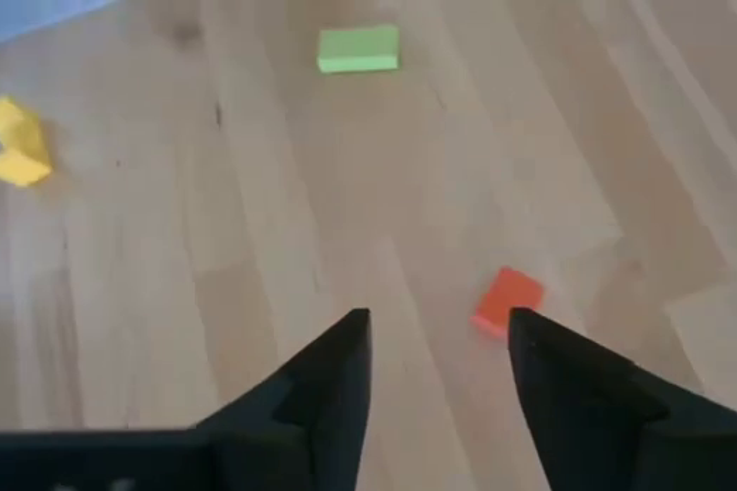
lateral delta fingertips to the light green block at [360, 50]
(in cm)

4.2 centimetres to the left.

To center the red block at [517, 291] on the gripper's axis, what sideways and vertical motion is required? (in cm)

6.0 centimetres to the right, 6.5 centimetres down.

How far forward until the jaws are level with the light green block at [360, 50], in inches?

Approx. 10.9 inches.

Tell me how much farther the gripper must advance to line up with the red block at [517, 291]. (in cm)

Approx. 15.8 centimetres.

